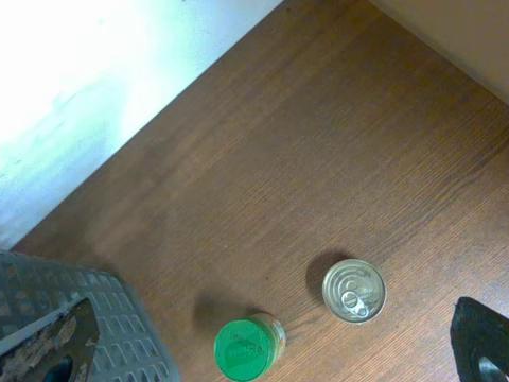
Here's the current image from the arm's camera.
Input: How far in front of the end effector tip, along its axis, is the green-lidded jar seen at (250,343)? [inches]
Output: The green-lidded jar seen at (250,343): 8 inches.
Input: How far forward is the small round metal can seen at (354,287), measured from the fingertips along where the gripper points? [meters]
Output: 0.26 meters in the pointing direction.
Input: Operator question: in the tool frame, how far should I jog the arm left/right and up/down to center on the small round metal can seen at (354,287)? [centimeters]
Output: It's 9 centimeters right and 21 centimeters down.
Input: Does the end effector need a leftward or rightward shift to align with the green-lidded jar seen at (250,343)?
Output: Left, no doubt.
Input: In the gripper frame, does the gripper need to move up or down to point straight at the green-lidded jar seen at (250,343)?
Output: Go down.
